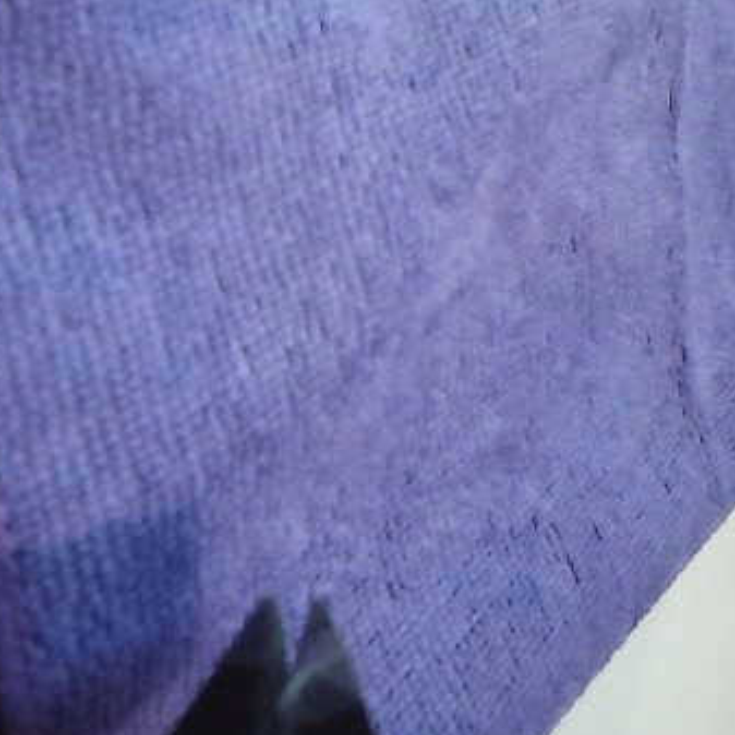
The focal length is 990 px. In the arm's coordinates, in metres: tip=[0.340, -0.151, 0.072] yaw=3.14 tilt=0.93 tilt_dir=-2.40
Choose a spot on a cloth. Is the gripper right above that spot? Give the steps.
Cloth: at (384, 142)
Where the gripper would land: (125, 573)
Error right in the picture ≈ 0.038 m
Error up in the picture ≈ 0.056 m
Picture right, in the arm's axes = (cos(yaw), sin(yaw)) = (cos(3.14), sin(3.14)) = (-1.000, 0.002)
Picture up, in the arm's axes = (-sin(yaw), cos(yaw)) = (-0.002, -1.000)
Move = error right * picture right + error up * picture up = 0.038 * (-1.000, 0.002) + 0.056 * (-0.002, -1.000) = (-0.038, -0.056) m
New position = tip + move = (0.340, -0.151) + (-0.038, -0.056) = (0.302, -0.207) m
Distance to move = sqrt((-0.038)^2 + (-0.056)^2) = 0.068 m
Lined up (within 0.02 m)? 0.068 >= 0.02, so no
